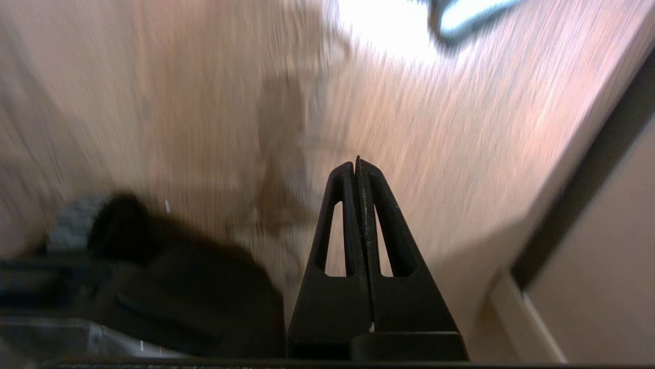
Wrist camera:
distance camera to point (174, 220) = 528 mm
closer one (point (464, 98), point (175, 205)) = point (464, 98)
further back: point (505, 201) or point (115, 34) = point (505, 201)
point (248, 36) camera distance = 393 mm
point (375, 120) depth value = 443 mm
